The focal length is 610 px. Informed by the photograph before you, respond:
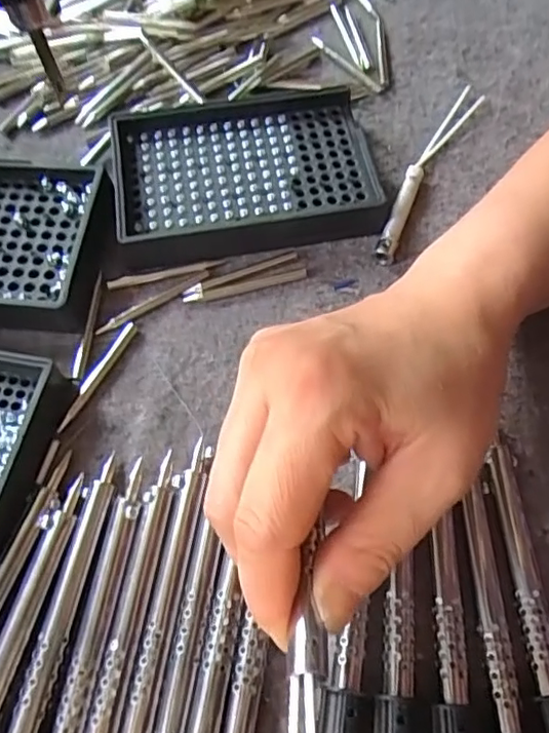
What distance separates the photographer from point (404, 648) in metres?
0.230

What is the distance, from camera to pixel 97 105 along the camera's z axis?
371mm

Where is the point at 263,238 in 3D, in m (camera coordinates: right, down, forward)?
(-0.006, -0.067, 0.318)

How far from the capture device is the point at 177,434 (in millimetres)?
282

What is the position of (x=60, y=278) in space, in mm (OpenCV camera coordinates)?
(-105, -43, 303)

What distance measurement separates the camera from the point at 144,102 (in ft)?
1.222

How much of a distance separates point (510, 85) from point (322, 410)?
0.315m

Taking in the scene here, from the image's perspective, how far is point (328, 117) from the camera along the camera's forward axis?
0.350 meters

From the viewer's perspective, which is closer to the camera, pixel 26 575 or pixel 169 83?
pixel 26 575

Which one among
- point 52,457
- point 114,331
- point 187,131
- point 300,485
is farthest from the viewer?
point 187,131

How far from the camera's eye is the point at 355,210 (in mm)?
310

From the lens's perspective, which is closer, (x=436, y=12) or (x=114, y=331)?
(x=114, y=331)

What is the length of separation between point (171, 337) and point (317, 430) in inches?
6.11

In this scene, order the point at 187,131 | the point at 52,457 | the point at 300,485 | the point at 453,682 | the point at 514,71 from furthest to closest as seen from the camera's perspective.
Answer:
the point at 514,71 → the point at 187,131 → the point at 52,457 → the point at 453,682 → the point at 300,485

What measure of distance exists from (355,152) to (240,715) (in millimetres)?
277

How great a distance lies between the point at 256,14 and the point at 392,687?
398 millimetres

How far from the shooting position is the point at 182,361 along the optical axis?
0.977 ft

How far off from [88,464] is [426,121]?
0.906 feet

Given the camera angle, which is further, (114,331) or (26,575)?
(114,331)

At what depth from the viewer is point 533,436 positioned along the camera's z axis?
10.96 inches

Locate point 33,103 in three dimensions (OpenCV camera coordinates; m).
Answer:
(-0.145, -0.158, 0.369)

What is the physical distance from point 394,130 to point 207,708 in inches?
12.40

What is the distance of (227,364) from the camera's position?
0.298m
